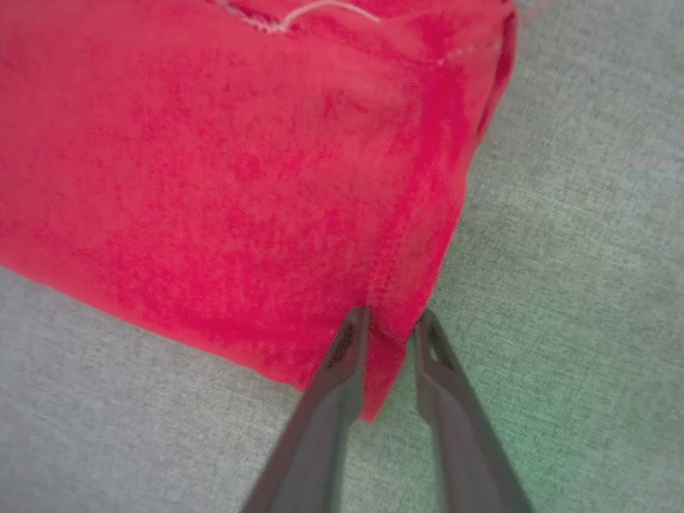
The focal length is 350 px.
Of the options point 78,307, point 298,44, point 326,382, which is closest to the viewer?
point 326,382

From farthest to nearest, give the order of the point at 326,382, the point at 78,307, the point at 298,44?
the point at 78,307 > the point at 298,44 > the point at 326,382

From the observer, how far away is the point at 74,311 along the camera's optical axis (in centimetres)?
11.7

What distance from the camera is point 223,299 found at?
104 mm

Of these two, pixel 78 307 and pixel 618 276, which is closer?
pixel 618 276

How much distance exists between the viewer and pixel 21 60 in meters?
0.11

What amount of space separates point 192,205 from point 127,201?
0.062 ft

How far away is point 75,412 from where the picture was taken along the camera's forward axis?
121mm

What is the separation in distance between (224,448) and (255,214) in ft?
0.24

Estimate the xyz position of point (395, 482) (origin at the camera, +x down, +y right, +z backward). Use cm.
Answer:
(6.7, 1.6, -10.4)

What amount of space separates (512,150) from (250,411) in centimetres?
10.8

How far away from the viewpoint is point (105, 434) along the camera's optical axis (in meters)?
0.12

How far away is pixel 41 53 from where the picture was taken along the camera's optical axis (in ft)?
0.34

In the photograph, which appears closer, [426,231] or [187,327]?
[426,231]

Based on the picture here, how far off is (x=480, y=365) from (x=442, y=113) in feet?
0.23

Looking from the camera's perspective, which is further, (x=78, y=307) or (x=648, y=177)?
(x=78, y=307)

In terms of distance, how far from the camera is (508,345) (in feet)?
0.31

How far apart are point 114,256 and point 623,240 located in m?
0.14

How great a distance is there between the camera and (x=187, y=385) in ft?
0.37

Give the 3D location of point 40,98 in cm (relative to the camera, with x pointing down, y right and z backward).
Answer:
(-4.5, -8.5, -10.7)

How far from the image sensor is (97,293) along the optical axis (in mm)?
114

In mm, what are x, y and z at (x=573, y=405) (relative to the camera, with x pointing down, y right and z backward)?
(43, 66, -93)

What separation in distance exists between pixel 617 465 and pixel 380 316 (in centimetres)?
8.3
